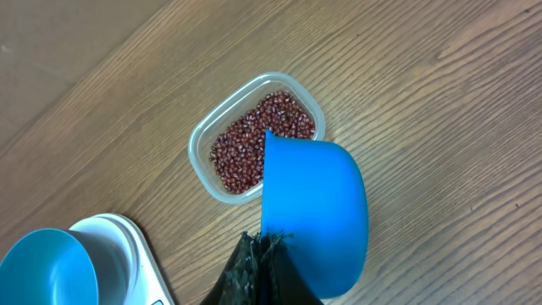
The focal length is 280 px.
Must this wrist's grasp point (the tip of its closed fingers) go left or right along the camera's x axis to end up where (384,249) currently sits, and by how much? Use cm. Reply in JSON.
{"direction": "right", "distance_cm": 13.8}

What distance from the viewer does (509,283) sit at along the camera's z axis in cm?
28.7

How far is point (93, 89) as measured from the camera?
0.492 m

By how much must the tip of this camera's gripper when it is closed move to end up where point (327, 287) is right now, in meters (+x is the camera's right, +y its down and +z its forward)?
(0.021, 0.014, 0.002)

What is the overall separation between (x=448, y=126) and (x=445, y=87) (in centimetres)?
5.0

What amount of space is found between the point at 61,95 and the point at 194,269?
41.3 cm

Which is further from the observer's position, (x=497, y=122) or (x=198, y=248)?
(x=198, y=248)

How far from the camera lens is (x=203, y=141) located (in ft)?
1.137

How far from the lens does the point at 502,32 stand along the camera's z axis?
0.333 meters

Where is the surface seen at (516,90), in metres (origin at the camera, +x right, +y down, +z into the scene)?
(0.289, -0.071, 0.318)

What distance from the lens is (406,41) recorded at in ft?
1.185

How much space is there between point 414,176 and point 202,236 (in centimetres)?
28.9

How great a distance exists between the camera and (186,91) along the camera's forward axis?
17.25 inches

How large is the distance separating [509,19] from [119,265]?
577 millimetres

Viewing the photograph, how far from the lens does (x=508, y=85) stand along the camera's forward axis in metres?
0.321

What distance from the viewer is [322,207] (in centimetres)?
10.1

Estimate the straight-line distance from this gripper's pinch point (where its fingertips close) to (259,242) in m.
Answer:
0.012

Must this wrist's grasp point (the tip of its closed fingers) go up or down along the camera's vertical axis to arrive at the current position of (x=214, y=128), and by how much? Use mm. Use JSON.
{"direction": "up", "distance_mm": 64}

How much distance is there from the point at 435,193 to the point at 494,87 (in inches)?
5.71

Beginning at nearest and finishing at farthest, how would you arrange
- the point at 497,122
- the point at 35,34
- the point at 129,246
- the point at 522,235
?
the point at 522,235
the point at 497,122
the point at 129,246
the point at 35,34

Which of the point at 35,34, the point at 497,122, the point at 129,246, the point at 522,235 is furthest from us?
the point at 35,34

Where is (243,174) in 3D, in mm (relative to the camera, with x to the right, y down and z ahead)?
(-30, 28, 332)

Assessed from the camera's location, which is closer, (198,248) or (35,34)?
(198,248)

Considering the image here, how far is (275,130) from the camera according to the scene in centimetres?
33.7

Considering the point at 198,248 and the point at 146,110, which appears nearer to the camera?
the point at 198,248

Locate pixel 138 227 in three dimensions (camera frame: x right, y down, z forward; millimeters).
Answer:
(-193, 113, 404)

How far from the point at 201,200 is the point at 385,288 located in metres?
0.261
